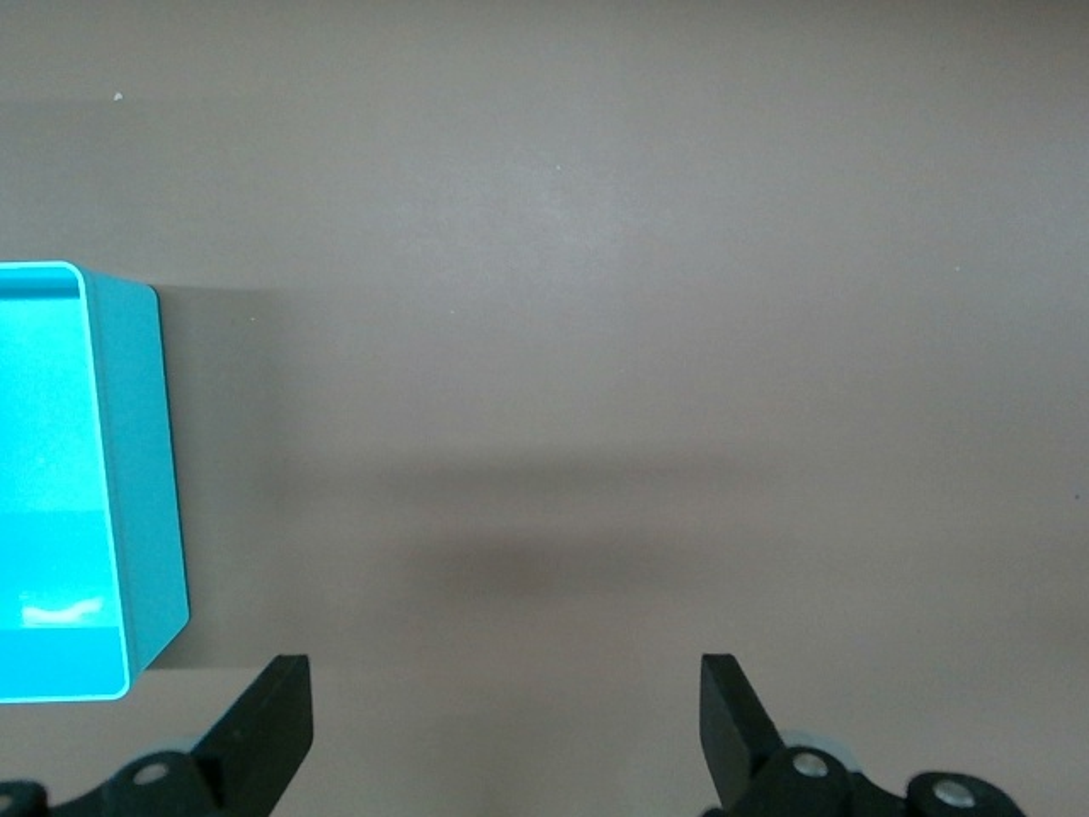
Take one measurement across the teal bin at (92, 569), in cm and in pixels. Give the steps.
Actual size ≈ 31.7 cm
Edge pixels: (94, 273), (94, 698)
Size in pixels = 698 - 273 = 425 px
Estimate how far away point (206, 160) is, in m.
0.53
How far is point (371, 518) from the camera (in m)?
0.58
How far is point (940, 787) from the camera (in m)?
0.10
